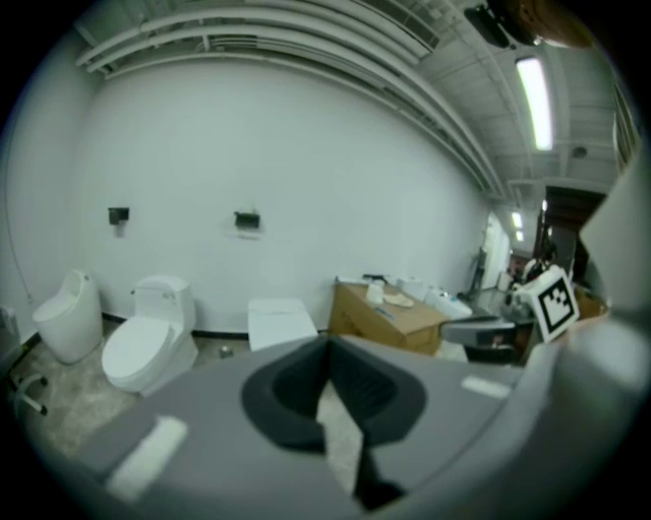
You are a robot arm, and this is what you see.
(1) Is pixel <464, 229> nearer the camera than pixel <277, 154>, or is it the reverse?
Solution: Pixel <277, 154>
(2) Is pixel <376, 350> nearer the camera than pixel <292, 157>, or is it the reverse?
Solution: Pixel <376, 350>
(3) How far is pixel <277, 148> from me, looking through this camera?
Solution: 94.0 cm
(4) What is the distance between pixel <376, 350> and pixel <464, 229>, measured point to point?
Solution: 312.7 cm
